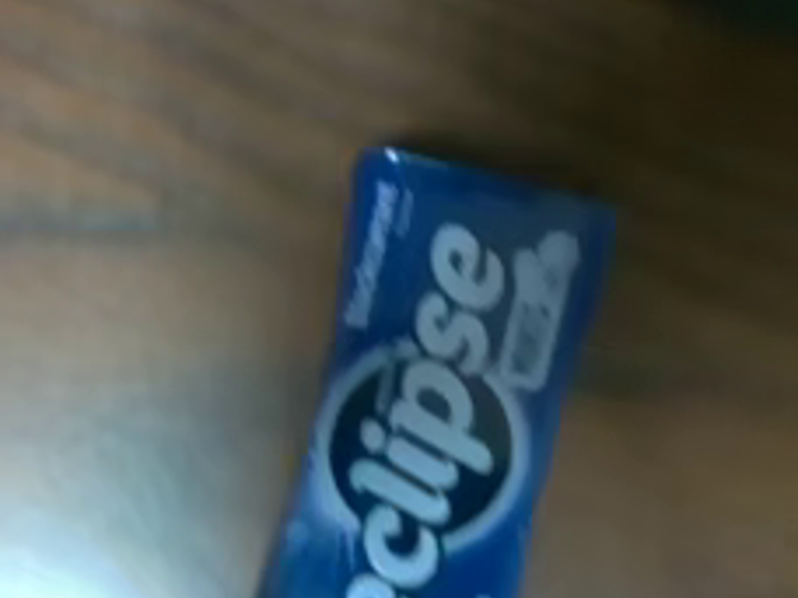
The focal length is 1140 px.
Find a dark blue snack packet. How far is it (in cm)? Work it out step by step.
Position in the image: (474, 260)
Opposite edges: (324, 407), (548, 461)
Span in the image = sqrt((548 - 324)**2 + (461 - 407)**2) = 230 px
Real span ~ 3.3 cm
Distance = focal length * real span / span in the image = 1140 * 3.3 / 230 = 16.4 cm
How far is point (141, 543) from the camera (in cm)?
18.4
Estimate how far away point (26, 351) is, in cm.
18.2
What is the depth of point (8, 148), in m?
0.182
